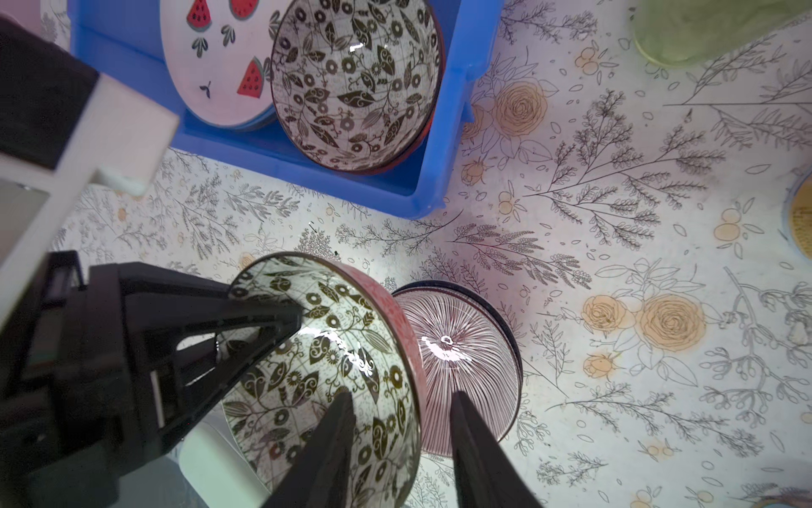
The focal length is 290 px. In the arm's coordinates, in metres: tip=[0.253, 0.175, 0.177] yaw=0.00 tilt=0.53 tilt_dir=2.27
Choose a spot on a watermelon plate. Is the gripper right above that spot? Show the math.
Watermelon plate: at (206, 79)
Spot straight below the gripper: (407, 394)
Offset right in the image ≈ -0.255 m
Offset up in the image ≈ 0.194 m
Image right, in the arm's axes = (cos(yaw), sin(yaw)) = (cos(0.00), sin(0.00)) = (1.000, 0.000)
Image up, in the arm's axes = (-sin(yaw), cos(yaw)) = (0.000, 1.000)
Move = offset right × image right + offset up × image up = -0.255 × (1.000, 0.000) + 0.194 × (0.000, 1.000) = (-0.255, 0.194) m
New position = tip + move = (0.253, 0.175) + (-0.255, 0.194) = (-0.002, 0.369) m
Length of the move = √((-0.255)² + 0.194²) = 0.320 m
Lined up (within 0.02 m)? 0.320 ≥ 0.02, so no
